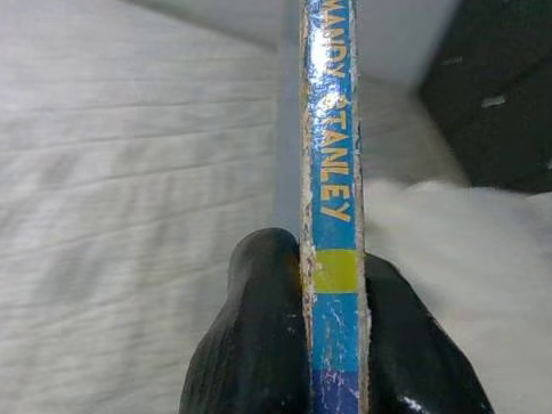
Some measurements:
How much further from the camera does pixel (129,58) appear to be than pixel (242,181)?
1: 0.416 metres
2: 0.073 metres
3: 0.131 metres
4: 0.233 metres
4
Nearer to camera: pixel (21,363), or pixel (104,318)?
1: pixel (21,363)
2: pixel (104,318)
1
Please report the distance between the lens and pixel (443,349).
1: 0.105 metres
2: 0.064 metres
2
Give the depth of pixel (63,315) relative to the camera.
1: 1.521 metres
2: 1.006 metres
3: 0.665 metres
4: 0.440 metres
4
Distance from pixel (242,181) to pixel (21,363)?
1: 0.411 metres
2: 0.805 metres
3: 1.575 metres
1
